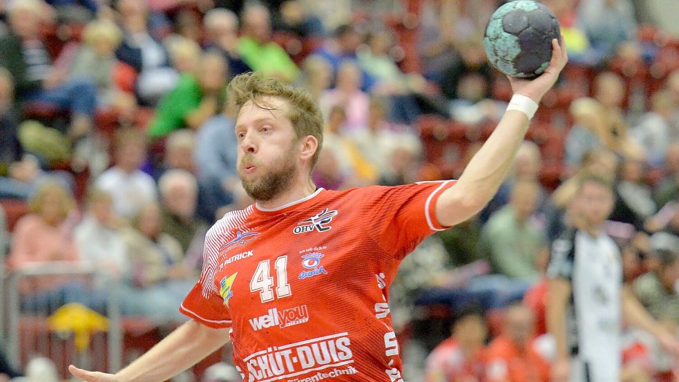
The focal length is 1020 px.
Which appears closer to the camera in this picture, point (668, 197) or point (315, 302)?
point (315, 302)

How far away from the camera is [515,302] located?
1020 centimetres

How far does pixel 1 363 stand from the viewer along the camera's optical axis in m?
7.32

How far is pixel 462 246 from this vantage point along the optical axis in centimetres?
1113

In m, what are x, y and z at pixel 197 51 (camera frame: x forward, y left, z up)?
(12.13, 1.69, 1.65)

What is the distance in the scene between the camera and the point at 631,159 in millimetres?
12531

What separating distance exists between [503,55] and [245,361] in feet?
4.93

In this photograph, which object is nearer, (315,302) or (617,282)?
(315,302)

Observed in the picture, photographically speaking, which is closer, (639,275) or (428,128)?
(639,275)

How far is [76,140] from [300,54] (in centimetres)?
434

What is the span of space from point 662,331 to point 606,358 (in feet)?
1.73

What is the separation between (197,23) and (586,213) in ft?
24.5

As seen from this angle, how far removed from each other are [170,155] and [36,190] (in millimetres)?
1935

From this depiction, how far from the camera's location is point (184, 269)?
29.0 ft

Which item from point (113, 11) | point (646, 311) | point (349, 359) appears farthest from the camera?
point (113, 11)

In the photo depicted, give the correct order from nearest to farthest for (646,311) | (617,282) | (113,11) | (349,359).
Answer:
(349,359), (617,282), (646,311), (113,11)

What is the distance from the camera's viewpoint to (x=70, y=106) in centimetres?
1051

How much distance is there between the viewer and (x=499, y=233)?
11.0 m

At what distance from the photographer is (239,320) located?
12.9 ft

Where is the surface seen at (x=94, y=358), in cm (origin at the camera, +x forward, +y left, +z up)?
(835, 200, -136)

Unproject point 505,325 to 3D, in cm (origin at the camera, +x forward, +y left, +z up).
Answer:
(962, -156, -126)

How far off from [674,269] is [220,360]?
4.70 m

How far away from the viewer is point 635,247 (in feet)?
36.1
